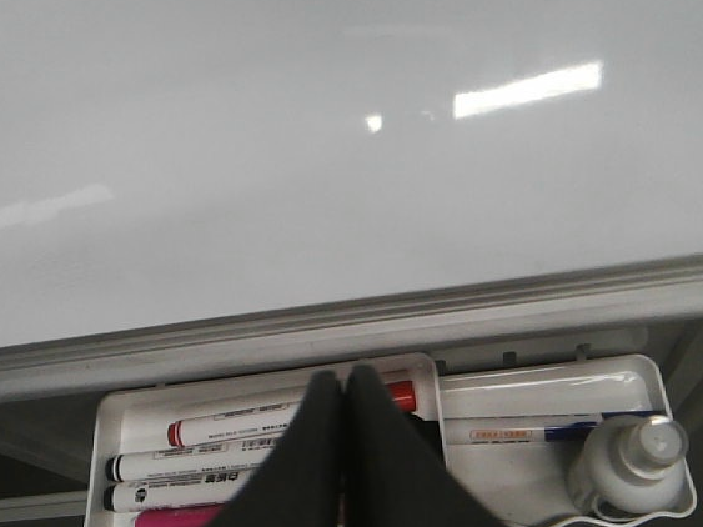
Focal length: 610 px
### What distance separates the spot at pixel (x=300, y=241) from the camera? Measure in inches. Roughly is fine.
7 inches

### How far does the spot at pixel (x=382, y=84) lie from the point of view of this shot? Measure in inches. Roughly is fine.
7 inches

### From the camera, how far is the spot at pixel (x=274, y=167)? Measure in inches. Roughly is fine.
7 inches

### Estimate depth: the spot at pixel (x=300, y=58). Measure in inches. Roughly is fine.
7 inches

